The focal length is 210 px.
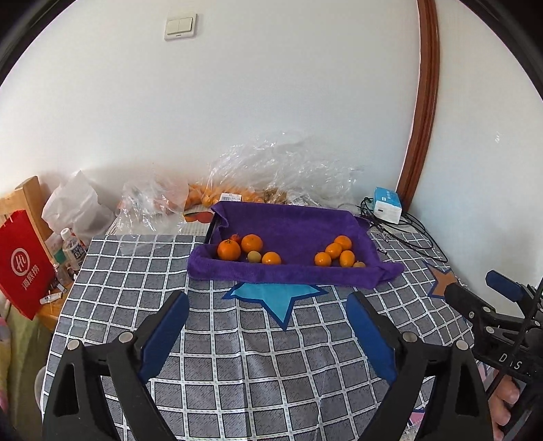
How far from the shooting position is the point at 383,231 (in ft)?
1.749

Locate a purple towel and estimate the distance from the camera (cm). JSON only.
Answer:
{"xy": [292, 230], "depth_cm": 48.4}

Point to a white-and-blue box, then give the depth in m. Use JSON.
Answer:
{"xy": [388, 203], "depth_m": 0.565}

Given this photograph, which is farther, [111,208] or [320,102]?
[111,208]

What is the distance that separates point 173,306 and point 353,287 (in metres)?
0.345

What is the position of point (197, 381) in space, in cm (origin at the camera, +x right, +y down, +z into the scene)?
(-9.1, 19.6, 19.1)

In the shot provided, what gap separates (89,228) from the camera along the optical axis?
17.71 inches

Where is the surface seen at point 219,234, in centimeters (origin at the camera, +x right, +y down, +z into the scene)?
(-10.4, 2.7, 41.2)

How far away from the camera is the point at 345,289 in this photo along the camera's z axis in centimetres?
35.3

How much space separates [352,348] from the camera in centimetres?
24.7

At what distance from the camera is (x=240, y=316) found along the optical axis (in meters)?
0.288

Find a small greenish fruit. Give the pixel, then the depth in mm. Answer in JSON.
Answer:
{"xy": [254, 256], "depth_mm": 373}

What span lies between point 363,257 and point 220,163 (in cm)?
42.4

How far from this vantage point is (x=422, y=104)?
1.709 feet

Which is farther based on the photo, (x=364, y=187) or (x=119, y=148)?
(x=364, y=187)

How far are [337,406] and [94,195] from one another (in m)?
0.737

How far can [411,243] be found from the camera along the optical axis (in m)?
0.501

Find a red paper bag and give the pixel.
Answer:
(21,268)

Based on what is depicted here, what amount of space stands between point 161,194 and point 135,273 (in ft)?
0.686

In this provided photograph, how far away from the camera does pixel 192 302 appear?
294mm

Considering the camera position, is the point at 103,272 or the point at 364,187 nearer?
the point at 103,272
